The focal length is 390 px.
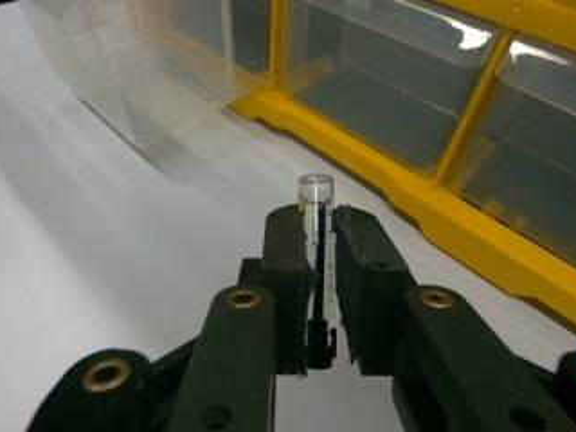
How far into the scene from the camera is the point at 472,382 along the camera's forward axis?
2.04 inches

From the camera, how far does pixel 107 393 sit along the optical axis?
0.053m

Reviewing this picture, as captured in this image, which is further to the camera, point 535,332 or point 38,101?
point 38,101

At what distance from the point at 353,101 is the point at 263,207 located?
3.03 inches

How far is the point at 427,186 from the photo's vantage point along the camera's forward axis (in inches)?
8.00

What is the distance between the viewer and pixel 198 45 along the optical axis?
0.201 meters

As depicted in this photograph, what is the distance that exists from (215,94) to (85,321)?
0.459 feet

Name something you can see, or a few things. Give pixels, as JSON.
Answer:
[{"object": "small clear tube", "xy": [315, 193]}]

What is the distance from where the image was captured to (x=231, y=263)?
0.640ft

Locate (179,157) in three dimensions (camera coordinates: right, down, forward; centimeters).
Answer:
(-6.8, -3.7, 24.5)

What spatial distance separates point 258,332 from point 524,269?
16.0 centimetres

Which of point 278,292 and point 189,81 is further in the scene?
point 189,81

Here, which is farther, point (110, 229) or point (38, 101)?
point (38, 101)

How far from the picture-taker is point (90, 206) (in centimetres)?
21.5

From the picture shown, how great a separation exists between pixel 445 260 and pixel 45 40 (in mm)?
264

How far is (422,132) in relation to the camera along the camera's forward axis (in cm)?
19.4

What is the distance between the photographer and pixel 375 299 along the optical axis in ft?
0.244

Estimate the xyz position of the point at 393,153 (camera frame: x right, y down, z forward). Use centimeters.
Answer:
(5.7, -3.4, 21.4)
